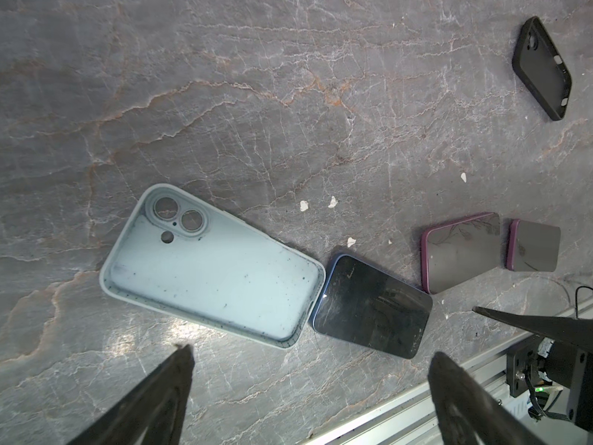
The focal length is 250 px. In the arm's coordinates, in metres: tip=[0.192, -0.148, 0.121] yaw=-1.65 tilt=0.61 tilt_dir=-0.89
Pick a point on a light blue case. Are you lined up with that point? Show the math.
Light blue case: pixel (215, 274)
Going straight down, the gripper lands at: (241, 280)
Offset right in the picture ≈ -0.021 m
Offset up in the picture ≈ 0.007 m
Picture right, in the arm's axes = (cos(yaw), sin(yaw)) = (cos(-1.65), sin(-1.65)) = (-0.079, -0.997)
Picture up, in the arm's axes = (-sin(yaw), cos(yaw)) = (0.997, -0.079)
Move = offset right × picture right + offset up × picture up = -0.021 × (-0.079, -0.997) + 0.007 × (0.997, -0.079) = (0.009, 0.020) m
Goal = tip + move = (0.192, -0.148) + (0.009, 0.020) = (0.201, -0.128) m
Distance to move = √(0.009² + 0.020²) = 0.022 m
Lined up (within 0.02 m)? 0.022 ≥ 0.02, so no
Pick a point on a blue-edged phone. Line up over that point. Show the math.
Blue-edged phone: pixel (370, 311)
Going straight down, the gripper lands at: (241, 280)
Offset right in the picture ≈ 0.123 m
Offset up in the picture ≈ -0.043 m
Picture right, in the arm's axes = (cos(yaw), sin(yaw)) = (cos(-1.65), sin(-1.65)) = (-0.079, -0.997)
Picture up, in the arm's axes = (-sin(yaw), cos(yaw)) = (0.997, -0.079)
Move = offset right × picture right + offset up × picture up = 0.123 × (-0.079, -0.997) + (-0.043) × (0.997, -0.079) = (-0.053, -0.119) m
Goal = tip + move = (0.192, -0.148) + (-0.053, -0.119) = (0.139, -0.267) m
Distance to move = √((-0.053)² + (-0.119)²) = 0.130 m
Already lined up (within 0.02 m)? 0.130 ≥ 0.02, so no
